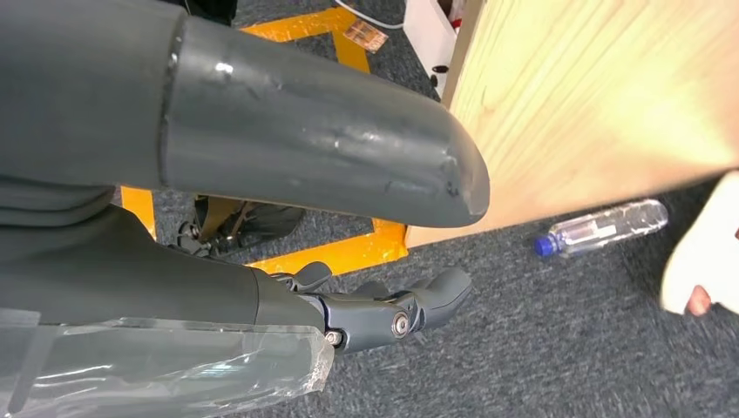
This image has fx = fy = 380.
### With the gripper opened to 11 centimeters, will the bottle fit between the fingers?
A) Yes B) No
A

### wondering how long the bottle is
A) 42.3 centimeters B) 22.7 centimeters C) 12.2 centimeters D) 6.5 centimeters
B

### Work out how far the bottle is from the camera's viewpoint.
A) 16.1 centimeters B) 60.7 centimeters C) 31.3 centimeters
B

